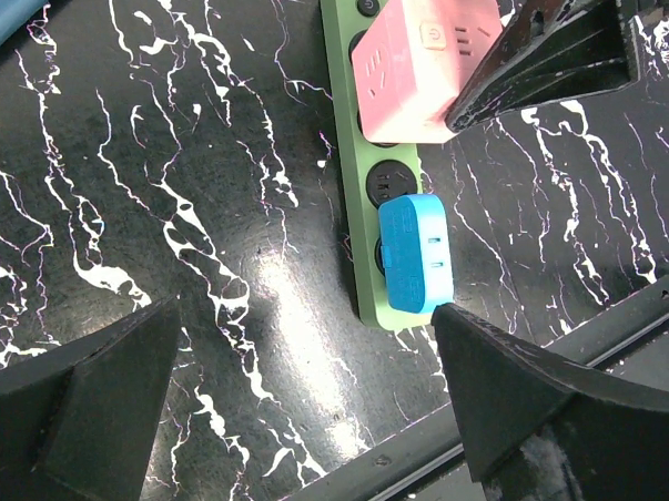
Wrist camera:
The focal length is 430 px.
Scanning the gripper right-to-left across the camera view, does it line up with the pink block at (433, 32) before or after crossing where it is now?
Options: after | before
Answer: before
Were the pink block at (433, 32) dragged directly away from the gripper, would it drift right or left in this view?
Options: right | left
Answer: right
